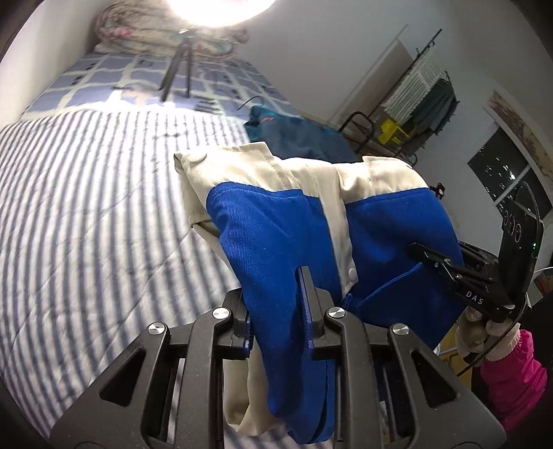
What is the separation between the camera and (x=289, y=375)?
0.085 m

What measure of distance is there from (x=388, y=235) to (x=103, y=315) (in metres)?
0.277

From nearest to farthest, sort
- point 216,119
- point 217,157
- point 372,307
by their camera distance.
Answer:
1. point 217,157
2. point 372,307
3. point 216,119

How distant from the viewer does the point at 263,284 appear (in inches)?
3.52

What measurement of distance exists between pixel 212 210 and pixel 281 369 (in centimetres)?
8.5

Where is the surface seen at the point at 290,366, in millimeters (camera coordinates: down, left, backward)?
(71, -7, -86)

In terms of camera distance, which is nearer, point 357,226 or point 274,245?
point 274,245

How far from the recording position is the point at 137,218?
226 mm

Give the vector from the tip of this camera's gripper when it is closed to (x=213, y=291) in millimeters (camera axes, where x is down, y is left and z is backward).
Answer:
(46, 70, -95)

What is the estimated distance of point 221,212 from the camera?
0.099 meters

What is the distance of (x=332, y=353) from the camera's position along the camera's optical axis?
0.211 feet

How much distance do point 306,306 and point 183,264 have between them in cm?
18.7

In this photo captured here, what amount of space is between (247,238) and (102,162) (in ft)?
0.981

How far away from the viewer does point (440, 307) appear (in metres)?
0.131

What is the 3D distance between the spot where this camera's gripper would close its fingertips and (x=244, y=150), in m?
0.087

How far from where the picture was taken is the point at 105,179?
0.226m

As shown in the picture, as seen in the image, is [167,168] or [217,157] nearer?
[217,157]

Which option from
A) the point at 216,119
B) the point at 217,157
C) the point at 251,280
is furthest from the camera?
the point at 216,119

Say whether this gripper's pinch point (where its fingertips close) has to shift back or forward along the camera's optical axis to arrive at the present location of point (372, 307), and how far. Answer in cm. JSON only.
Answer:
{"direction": "forward", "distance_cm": 2.7}

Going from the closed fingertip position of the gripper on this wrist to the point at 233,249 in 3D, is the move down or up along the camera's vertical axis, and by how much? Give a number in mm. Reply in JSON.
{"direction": "up", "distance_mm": 22}

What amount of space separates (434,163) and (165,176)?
3308 mm

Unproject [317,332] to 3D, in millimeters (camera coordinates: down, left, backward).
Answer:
(42, -16, -71)

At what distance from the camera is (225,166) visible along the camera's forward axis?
122 millimetres

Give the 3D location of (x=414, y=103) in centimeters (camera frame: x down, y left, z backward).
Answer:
(-115.7, -138.3, -156.2)

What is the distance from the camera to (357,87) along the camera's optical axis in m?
1.628

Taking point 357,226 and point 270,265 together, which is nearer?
point 270,265

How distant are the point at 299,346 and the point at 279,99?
3.128 feet
